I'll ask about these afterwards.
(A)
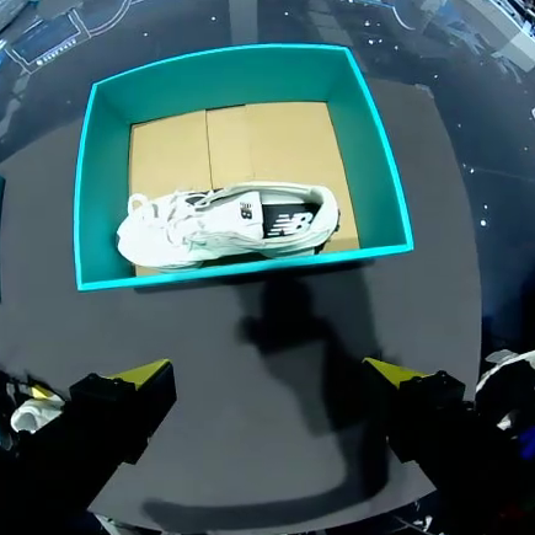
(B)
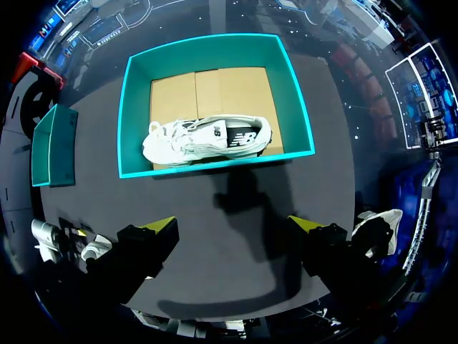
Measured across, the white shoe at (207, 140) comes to 0.078 m.
